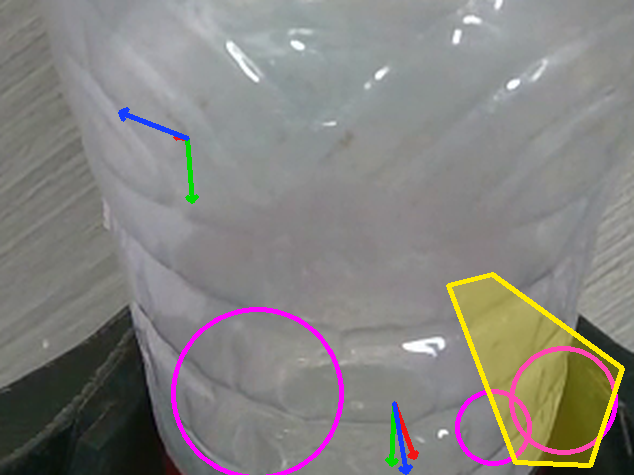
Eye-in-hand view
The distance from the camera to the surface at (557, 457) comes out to 10.8 centimeters.
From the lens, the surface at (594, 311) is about 32.3 centimeters away.
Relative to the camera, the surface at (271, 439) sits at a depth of 6.7 centimeters.
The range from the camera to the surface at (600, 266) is 32.0 centimeters.
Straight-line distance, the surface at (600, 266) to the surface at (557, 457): 22.7 centimeters.
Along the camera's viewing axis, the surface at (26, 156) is 34.6 centimeters out.
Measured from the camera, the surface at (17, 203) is 35.0 centimeters away.
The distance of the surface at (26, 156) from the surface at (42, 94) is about 2.6 centimeters.
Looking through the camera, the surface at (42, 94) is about 34.1 centimeters away.
